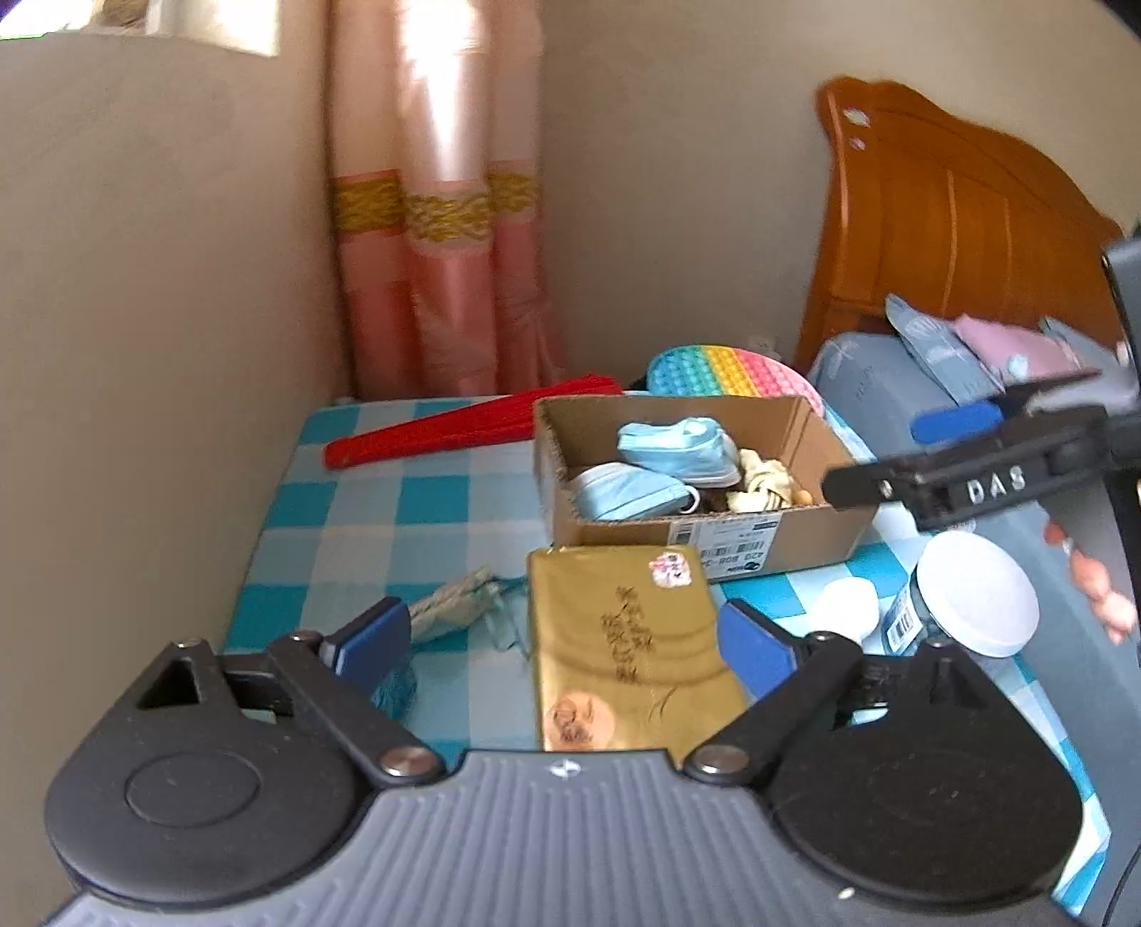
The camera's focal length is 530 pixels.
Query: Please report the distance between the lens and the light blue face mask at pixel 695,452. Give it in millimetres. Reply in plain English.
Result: Roughly 343 millimeters.
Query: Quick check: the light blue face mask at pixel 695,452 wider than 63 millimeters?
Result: No.
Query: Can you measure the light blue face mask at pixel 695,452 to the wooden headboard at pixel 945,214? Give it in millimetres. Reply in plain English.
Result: I get 1178 millimeters.
